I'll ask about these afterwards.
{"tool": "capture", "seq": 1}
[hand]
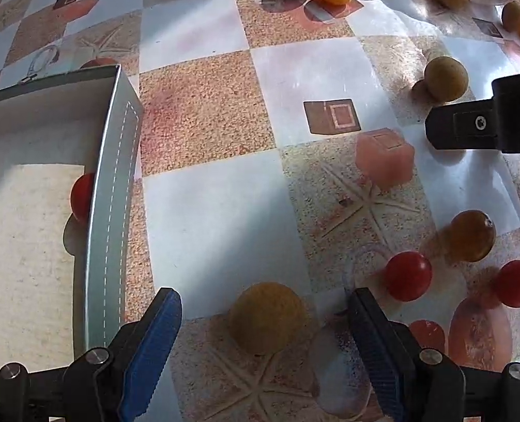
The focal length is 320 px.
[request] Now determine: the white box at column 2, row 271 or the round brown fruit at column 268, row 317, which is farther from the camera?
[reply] white box
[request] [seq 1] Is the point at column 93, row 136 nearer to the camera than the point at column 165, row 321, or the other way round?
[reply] point at column 165, row 321
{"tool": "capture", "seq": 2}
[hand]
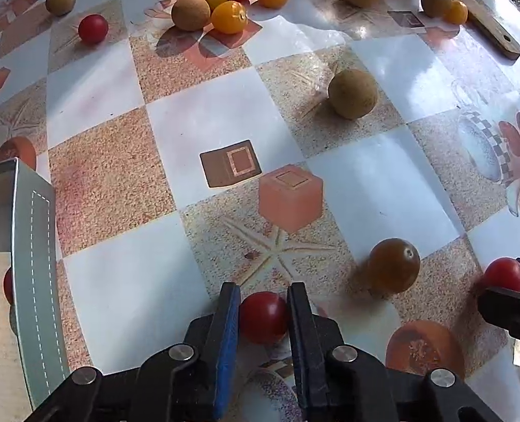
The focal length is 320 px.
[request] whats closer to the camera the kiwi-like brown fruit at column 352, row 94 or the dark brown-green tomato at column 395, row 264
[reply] dark brown-green tomato
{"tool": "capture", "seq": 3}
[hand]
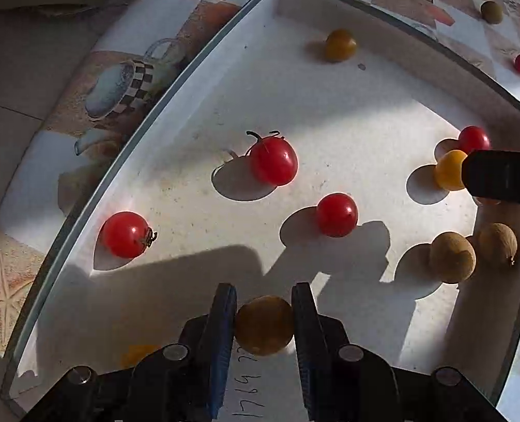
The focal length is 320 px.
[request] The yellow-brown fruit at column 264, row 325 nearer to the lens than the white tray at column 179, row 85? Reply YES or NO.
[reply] YES
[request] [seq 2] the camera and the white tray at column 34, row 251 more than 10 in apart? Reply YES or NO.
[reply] NO
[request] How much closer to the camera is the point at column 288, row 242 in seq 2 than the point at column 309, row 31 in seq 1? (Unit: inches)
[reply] 1.1
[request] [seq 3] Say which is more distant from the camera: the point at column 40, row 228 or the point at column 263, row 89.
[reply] point at column 263, row 89
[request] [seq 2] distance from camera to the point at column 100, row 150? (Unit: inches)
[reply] 6.0
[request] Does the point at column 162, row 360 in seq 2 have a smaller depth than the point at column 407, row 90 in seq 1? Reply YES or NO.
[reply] YES
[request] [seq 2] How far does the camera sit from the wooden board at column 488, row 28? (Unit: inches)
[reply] 7.2
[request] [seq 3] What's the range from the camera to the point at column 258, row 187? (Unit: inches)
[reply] 6.3
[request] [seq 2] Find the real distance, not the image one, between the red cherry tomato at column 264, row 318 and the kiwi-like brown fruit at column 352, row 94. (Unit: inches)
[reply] 4.2
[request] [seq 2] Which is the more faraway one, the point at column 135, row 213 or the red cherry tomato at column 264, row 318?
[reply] point at column 135, row 213
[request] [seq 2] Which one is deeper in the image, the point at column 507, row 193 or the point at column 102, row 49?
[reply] point at column 102, row 49
